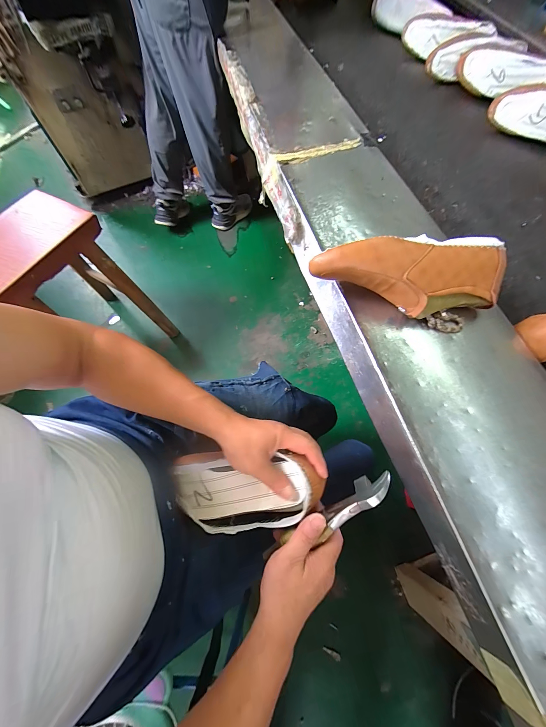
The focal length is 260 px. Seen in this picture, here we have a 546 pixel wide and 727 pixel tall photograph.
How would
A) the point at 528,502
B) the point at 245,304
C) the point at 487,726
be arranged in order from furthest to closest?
the point at 245,304 > the point at 487,726 > the point at 528,502

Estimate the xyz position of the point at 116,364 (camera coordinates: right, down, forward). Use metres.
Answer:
(-0.190, 0.001, 0.323)

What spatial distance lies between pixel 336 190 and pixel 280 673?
0.691 metres

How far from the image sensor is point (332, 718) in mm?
705

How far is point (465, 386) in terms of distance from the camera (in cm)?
35.1

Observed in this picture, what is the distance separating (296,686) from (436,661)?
1.291ft

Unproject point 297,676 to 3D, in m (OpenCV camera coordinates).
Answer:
(0.069, 0.872, 0.739)

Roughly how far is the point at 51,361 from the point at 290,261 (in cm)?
118.9

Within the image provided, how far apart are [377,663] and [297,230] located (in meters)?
1.149

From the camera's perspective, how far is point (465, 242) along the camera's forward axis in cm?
34.2

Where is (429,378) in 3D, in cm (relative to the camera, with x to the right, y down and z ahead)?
(21.4, 2.0, 35.8)

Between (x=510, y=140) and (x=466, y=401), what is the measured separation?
30.31 inches

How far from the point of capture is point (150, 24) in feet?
2.721

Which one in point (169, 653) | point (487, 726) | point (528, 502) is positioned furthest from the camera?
point (487, 726)

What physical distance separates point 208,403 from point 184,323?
970mm

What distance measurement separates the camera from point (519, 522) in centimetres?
28.8

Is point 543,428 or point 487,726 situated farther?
point 487,726

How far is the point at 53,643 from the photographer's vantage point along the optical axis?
0.682 ft

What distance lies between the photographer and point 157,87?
988mm

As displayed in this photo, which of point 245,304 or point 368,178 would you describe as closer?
point 368,178

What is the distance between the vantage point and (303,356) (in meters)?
1.130

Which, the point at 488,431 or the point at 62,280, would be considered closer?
the point at 488,431

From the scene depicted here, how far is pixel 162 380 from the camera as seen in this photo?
337mm
